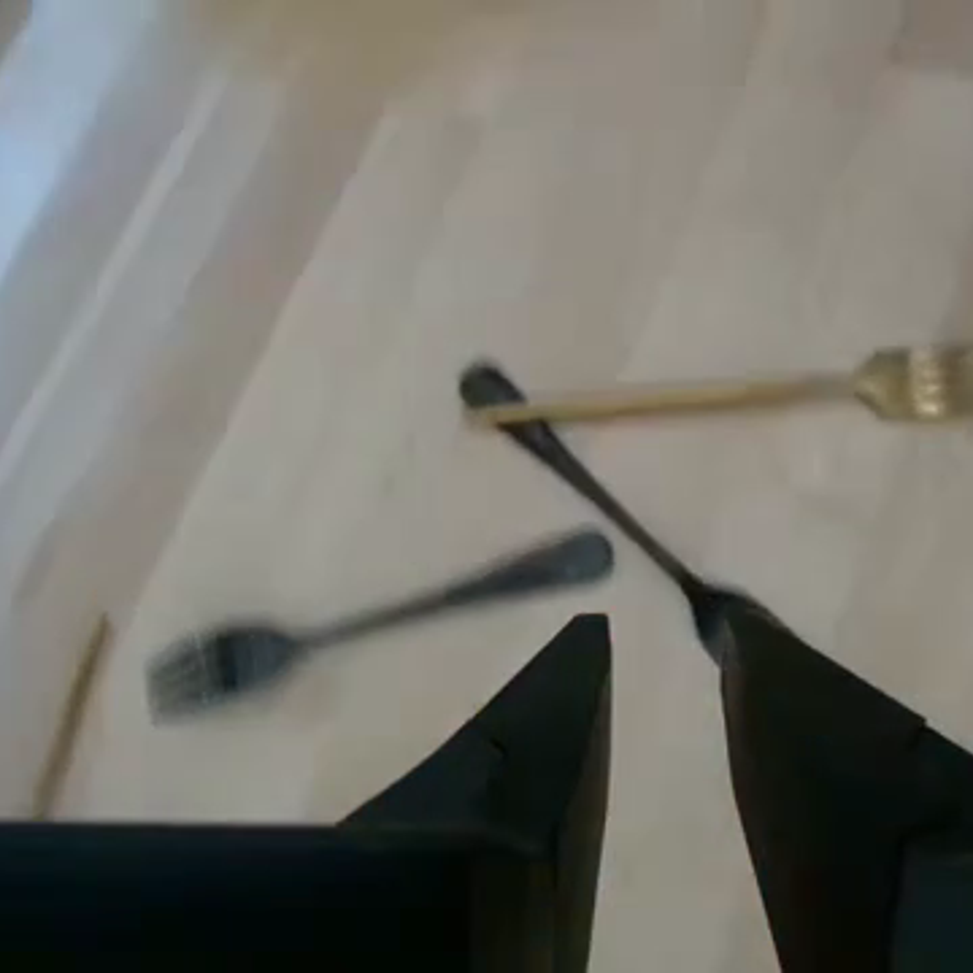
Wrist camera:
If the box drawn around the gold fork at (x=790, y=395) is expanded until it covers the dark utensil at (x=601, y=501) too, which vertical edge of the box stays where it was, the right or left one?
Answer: Right.
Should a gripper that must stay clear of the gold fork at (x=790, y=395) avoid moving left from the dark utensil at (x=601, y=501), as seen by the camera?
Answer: No.
